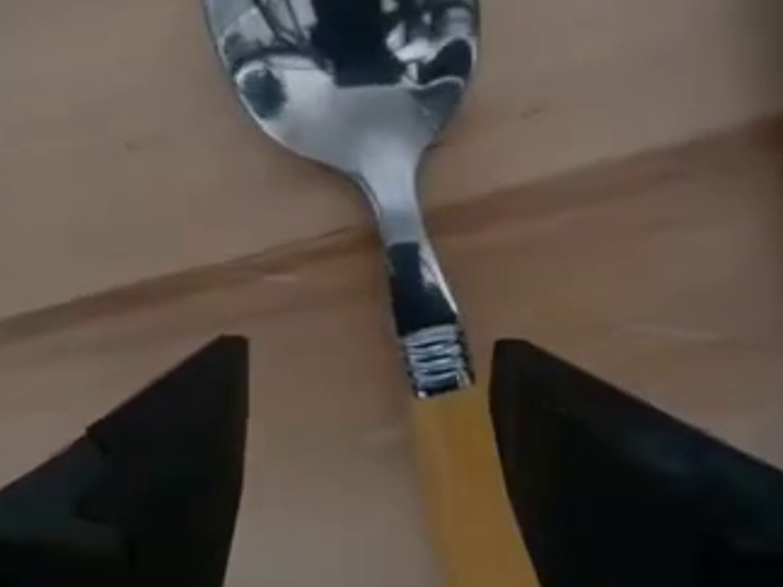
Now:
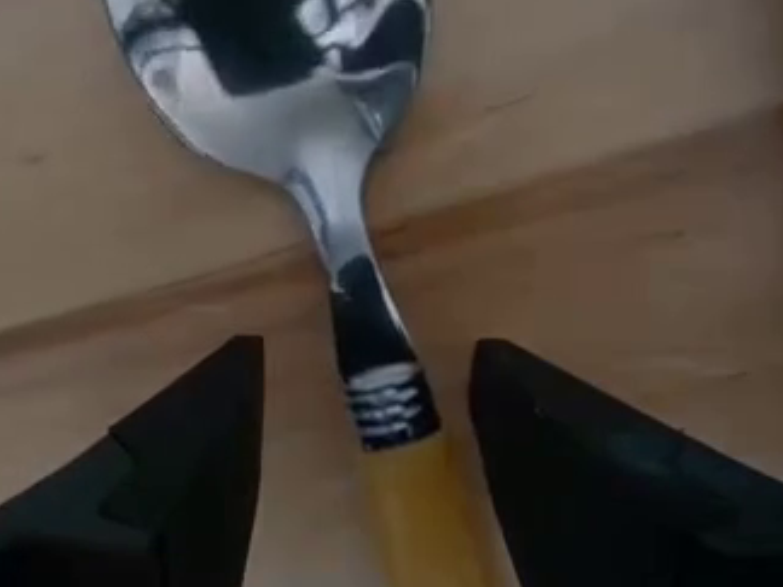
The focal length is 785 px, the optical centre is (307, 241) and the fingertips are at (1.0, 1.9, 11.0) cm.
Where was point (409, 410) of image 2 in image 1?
[453, 362]
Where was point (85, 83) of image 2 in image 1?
[181, 81]
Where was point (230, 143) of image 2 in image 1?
[305, 137]
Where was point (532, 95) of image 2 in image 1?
[560, 104]
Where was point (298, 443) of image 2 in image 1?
[357, 393]
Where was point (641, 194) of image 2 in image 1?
[648, 190]
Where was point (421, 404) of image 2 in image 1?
[462, 359]
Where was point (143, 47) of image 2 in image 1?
[238, 52]
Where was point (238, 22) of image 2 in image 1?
[324, 36]
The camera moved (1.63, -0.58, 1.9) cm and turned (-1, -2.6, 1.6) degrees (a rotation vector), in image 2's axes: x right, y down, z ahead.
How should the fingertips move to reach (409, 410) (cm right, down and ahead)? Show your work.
In image 1: (453, 362)
Lens distortion: small
Corrected for the turn = (453, 362) rotated by (1, 2.6, -1.6) degrees = (493, 344)
Parallax in x = 493 - 409 = 84 px
Pixels from centre = 493 - 307 = 186 px
Depth = (focal length * move right - pixels from centre * move ahead) / parallax = (785 * 1.63 - 186 * 1.9) / 84 = (1279.55 - 353.4) / 84 = 926.15 / 84 = 11.0 cm
Right of the camera = (x - centre x) * depth / focal length = (409 - 307) * 11.0 / 785 = 1.4 cm
Down from the camera = (y - centre y) * depth / focal length = (410 - 241) * 11.0 / 785 = 2.4 cm
Offset = (right, down, depth) - fingertips = (1.4, 2.4, 11.0) - (1.0, 1.9, 11.0) = (0.4, 0.5, 0.0) cm
Would the fingertips close on that exact spot? yes
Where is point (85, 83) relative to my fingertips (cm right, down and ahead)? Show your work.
In image 1: (181, 81)
Lens distortion: small
Corrected for the turn = (181, 81) rotated by (1, 2.6, -1.6) degrees = (212, 71)
Parallax in x = 212 - 85 = 127 px
Pixels from centre = 212 - 307 = -95 px
Depth = (focal length * move right - pixels from centre * move ahead) / parallax = (785 * 1.63 - (-95) * 1.9) / 127 = (1279.55 - (-180.5)) / 127 = 1460.05 / 127 = 11.5 cm
Right of the camera = (x - centre x) * depth / focal length = (85 - 307) * 11.5 / 785 = -3.3 cm
Down from the camera = (y - centre y) * depth / focal length = (83 - 241) * 11.5 / 785 = -2.3 cm
Offset = (right, down, depth) - fingertips = (-3.3, -2.3, 11.5) - (1.0, 1.9, 11.0) = (-4.3, -4.2, 0.5) cm
Would the fingertips close on that exact spot? no
